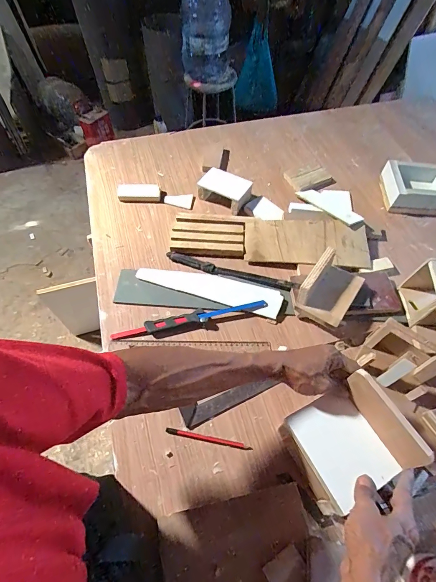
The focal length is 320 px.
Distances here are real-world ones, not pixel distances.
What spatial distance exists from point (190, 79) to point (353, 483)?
6.369ft

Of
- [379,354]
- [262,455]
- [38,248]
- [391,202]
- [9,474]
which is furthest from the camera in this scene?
[38,248]

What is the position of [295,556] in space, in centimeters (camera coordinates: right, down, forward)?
(10.3, 35.3, 41.9)

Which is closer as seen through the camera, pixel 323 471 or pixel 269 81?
pixel 323 471

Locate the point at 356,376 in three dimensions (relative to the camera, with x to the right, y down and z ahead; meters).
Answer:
(0.184, 0.114, 0.421)

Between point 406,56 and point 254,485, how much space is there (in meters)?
2.219

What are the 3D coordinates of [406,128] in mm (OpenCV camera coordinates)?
(625, -540, 1048)

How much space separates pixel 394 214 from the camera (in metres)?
0.816

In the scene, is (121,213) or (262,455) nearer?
(262,455)

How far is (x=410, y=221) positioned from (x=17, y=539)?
93.0 cm

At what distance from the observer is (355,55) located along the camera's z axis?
1.892 m

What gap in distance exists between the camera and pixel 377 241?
750mm

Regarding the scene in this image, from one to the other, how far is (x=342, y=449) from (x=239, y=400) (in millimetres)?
182

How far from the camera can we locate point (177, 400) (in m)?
0.372

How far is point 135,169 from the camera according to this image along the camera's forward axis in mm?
918

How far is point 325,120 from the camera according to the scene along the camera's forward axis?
3.389 feet

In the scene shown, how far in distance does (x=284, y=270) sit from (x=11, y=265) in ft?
5.306

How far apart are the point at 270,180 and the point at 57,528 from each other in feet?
2.738

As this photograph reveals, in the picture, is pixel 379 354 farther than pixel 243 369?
Yes

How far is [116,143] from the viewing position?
970 millimetres

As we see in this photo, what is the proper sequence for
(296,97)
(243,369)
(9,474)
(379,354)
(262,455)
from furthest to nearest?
(296,97), (379,354), (262,455), (243,369), (9,474)

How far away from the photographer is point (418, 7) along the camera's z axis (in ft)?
5.346

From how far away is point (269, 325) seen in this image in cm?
63.0
